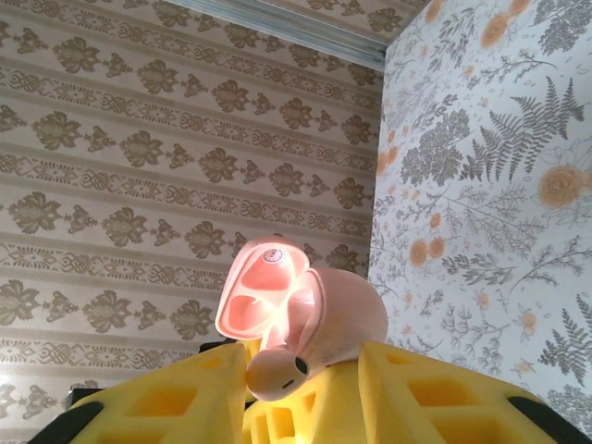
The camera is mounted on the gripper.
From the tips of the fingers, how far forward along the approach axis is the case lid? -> About 2.3 cm.
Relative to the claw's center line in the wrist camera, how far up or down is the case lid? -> Up: 1.4 cm.
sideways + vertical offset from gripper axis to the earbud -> Left: 0.7 cm; down: 0.1 cm.
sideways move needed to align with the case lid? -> Left: 1.0 cm.
